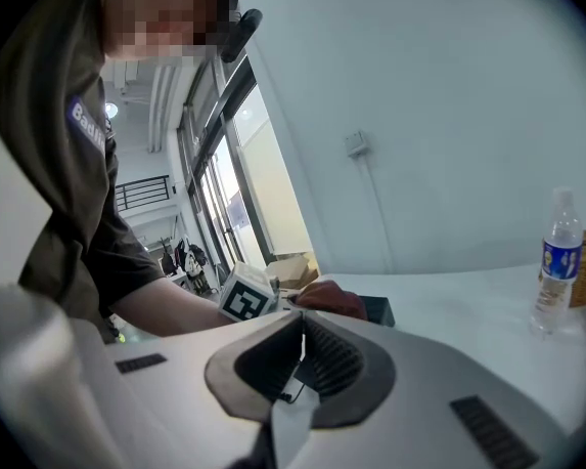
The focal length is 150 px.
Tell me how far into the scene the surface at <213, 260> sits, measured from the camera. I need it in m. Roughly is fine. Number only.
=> 3.4
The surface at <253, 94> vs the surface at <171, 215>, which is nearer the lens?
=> surface at <253, 94>
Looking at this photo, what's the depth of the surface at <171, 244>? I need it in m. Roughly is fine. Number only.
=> 3.8
